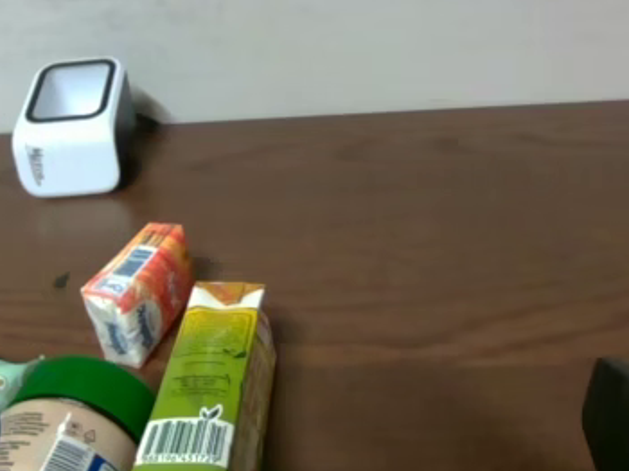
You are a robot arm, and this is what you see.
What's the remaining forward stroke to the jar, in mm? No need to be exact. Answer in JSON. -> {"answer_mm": 97}
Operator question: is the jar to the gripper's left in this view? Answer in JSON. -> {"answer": true}
